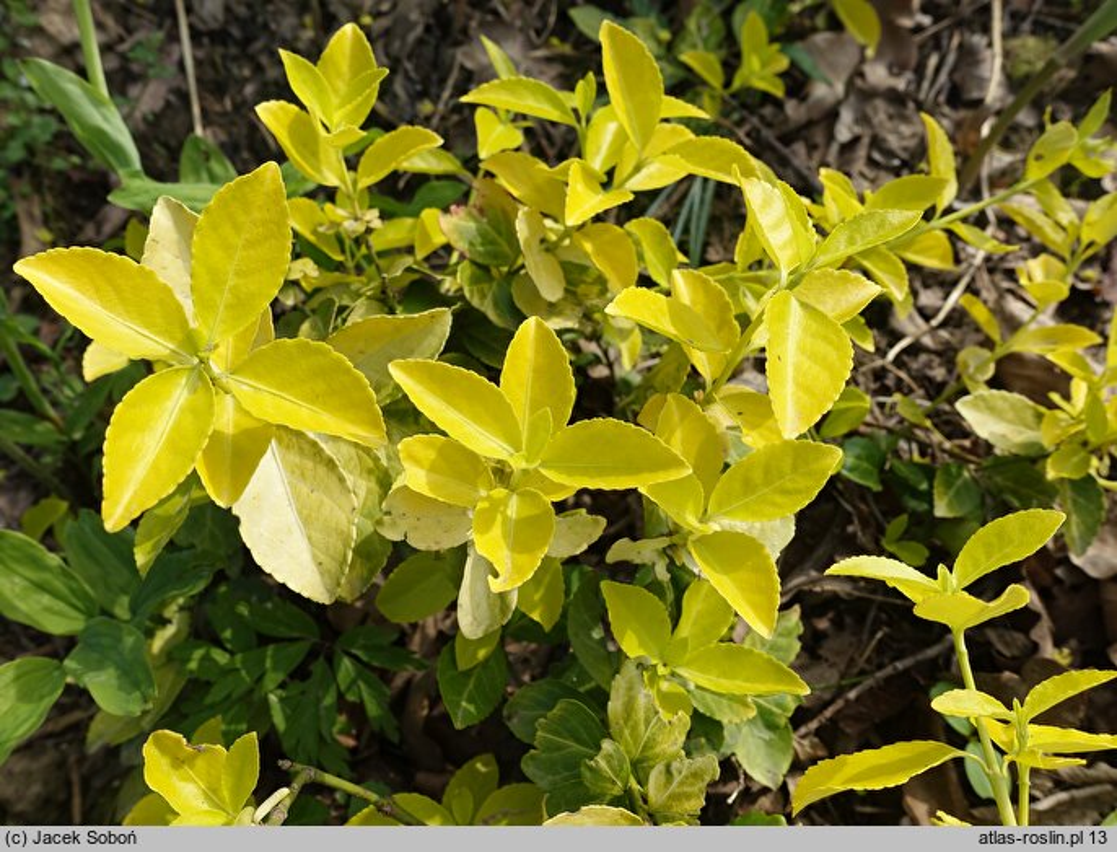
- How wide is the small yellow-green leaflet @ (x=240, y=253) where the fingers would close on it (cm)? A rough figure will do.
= 2
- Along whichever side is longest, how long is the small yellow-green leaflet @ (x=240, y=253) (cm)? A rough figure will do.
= 4
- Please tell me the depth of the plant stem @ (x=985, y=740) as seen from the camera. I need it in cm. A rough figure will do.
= 29
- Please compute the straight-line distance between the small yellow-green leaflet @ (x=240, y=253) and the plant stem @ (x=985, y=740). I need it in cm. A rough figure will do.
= 22
